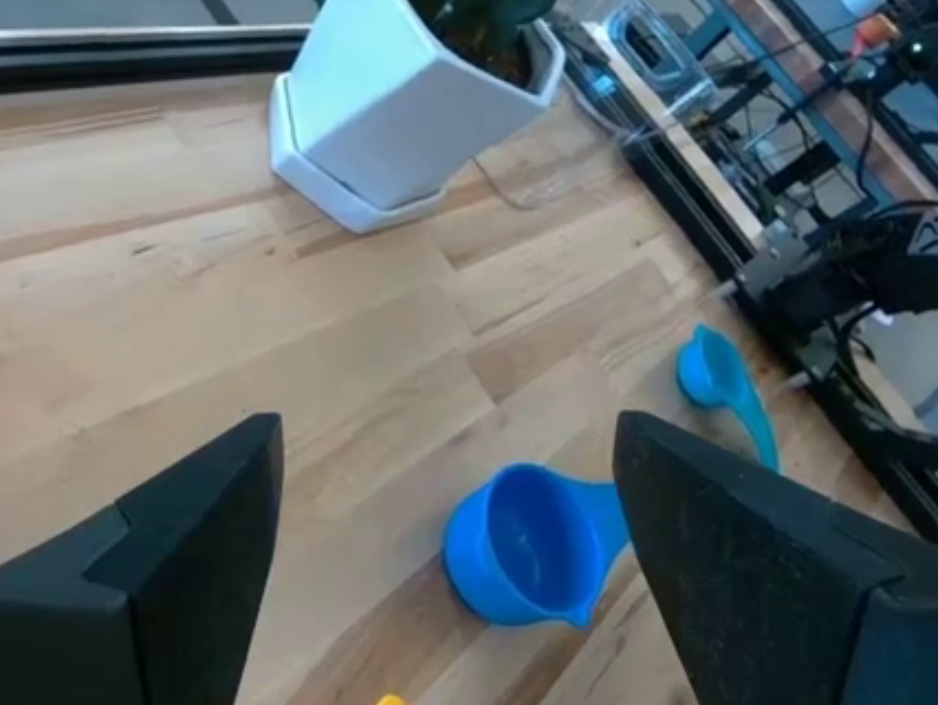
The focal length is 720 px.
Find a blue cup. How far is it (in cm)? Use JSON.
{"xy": [536, 529], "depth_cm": 39.1}
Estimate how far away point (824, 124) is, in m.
1.532
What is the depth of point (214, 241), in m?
0.394
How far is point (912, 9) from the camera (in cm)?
186.9
